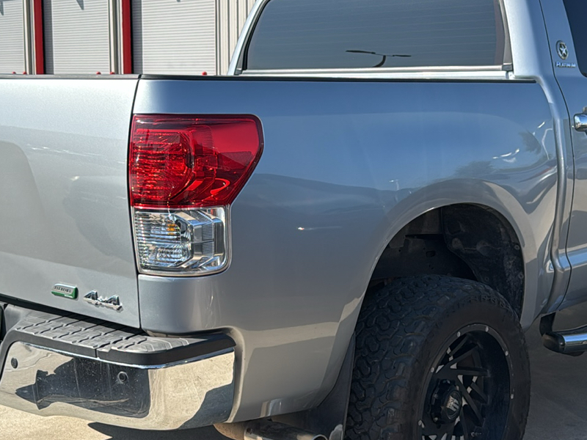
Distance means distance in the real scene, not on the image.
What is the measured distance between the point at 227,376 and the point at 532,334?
134 inches

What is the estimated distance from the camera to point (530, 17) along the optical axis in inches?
145

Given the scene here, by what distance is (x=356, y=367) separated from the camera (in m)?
2.90

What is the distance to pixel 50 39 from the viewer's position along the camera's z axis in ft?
64.5

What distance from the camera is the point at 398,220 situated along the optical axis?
2.86 metres

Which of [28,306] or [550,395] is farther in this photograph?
[550,395]

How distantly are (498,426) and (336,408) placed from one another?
68 centimetres

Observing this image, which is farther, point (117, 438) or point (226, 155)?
point (117, 438)

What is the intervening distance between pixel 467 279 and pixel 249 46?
1.93 metres

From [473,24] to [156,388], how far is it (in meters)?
2.13

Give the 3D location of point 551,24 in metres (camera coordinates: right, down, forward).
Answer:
(1.01, -0.77, 3.74)

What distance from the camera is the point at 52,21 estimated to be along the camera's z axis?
1945 centimetres

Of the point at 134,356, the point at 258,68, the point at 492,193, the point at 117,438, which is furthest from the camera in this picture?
the point at 258,68

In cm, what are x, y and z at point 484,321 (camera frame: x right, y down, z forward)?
(62, 33, 307)

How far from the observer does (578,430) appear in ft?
13.0

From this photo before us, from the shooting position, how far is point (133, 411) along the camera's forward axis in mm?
2472

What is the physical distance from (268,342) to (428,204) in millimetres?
714

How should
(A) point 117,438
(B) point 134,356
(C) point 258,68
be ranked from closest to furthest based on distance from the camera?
1. (B) point 134,356
2. (A) point 117,438
3. (C) point 258,68

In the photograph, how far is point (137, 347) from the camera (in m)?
2.44

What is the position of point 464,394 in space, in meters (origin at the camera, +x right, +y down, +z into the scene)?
(0.57, 0.58, 3.15)

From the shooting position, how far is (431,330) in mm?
2891

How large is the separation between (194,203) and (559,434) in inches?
86.3

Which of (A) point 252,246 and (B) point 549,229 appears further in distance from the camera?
(B) point 549,229
